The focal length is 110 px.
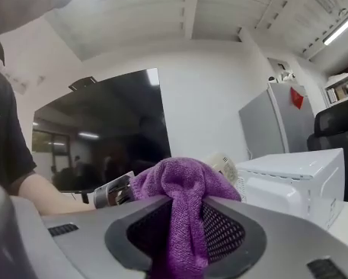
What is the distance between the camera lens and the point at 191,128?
118.5cm

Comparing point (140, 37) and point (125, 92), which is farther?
point (140, 37)

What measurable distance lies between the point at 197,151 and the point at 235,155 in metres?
0.43

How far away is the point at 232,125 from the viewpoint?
3.853 ft

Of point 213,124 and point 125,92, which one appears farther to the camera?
point 213,124

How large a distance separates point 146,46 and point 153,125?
1.45 m

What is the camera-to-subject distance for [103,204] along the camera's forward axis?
0.13 metres

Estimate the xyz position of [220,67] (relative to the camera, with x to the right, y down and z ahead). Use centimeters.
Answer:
(59.7, -95.6, 128.4)

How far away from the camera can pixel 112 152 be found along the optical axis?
604 mm

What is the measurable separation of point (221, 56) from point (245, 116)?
96.9cm

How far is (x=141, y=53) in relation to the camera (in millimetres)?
1339

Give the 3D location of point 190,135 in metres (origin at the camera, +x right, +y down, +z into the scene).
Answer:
(0.164, -0.043, 1.175)

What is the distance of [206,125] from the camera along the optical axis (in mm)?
1184

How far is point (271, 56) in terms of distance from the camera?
106.5cm

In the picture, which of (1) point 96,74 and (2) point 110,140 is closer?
(2) point 110,140

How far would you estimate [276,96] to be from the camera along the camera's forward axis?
61.8cm

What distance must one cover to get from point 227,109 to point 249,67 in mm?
825

